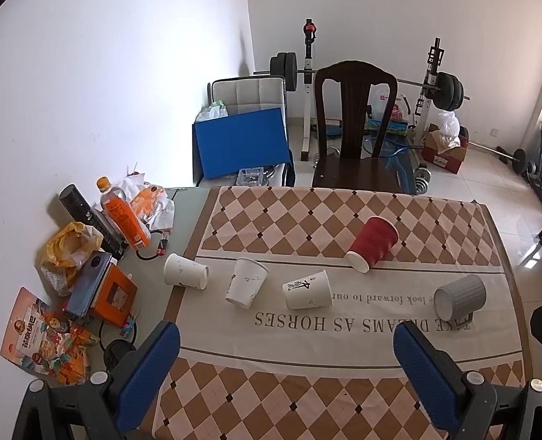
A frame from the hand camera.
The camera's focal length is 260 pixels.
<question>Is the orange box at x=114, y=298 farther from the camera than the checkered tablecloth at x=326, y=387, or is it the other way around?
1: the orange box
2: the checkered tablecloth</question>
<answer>1</answer>
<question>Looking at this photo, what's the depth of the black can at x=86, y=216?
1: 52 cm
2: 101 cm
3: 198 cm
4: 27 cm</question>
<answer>1</answer>
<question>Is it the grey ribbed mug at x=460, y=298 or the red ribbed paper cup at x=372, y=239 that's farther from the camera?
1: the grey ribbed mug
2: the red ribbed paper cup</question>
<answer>2</answer>
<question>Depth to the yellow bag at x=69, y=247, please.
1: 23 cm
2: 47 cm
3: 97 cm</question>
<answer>2</answer>
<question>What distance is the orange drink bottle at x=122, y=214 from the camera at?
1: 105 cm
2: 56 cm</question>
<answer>2</answer>
